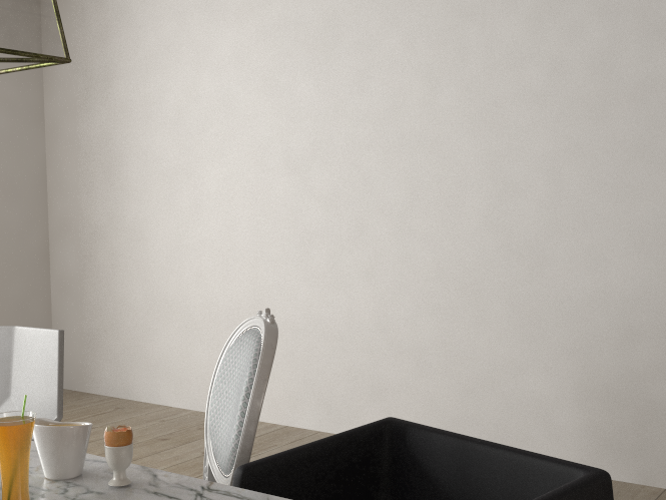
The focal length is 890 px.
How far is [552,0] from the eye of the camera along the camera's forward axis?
3446 mm

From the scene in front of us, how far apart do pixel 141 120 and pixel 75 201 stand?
2.32 ft

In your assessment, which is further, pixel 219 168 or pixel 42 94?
pixel 42 94

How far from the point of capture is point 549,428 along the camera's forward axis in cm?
353

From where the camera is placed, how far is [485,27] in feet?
11.8

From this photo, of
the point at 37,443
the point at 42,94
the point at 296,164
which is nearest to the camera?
the point at 37,443

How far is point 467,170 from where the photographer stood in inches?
145

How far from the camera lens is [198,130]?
4521 millimetres

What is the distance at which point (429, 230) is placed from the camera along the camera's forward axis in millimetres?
3797

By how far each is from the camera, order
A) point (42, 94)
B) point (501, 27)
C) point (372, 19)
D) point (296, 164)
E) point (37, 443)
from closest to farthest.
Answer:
point (37, 443) < point (501, 27) < point (372, 19) < point (296, 164) < point (42, 94)

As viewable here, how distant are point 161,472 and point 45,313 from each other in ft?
12.8

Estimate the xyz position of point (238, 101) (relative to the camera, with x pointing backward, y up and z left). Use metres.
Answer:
(-4.36, 0.73, 0.46)

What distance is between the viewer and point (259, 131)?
4296 mm

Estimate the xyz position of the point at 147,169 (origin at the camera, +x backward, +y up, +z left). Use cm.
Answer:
(-475, 43, 99)

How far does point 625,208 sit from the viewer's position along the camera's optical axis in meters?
3.33

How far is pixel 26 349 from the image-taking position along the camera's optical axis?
2440mm

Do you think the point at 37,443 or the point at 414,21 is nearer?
the point at 37,443

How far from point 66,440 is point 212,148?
305 cm

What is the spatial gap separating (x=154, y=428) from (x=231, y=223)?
1.07 meters

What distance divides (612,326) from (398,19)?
1562 mm

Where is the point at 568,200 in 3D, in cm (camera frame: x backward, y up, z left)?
(-345, 19, -91)

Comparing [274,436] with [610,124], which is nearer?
[610,124]

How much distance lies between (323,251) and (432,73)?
95 cm
